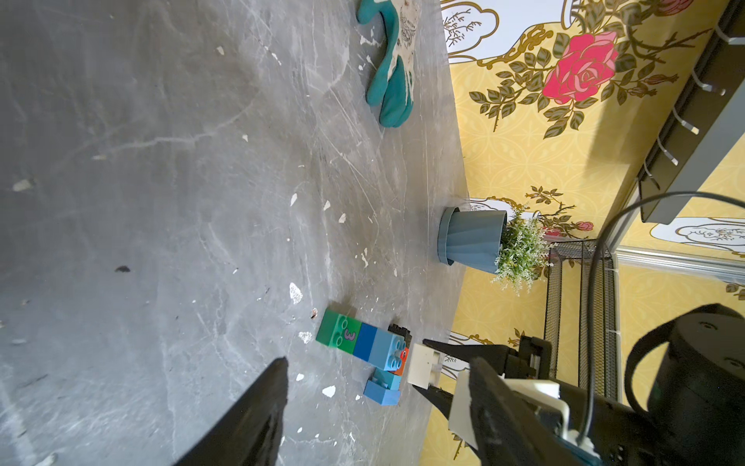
d(the potted plant @ column 500, row 246, the long green brick @ column 337, row 334) (m)	0.405
the long green brick_width (m)	0.040
the long green brick distance to camera (m)	0.268
the potted plant camera depth (m)	0.535
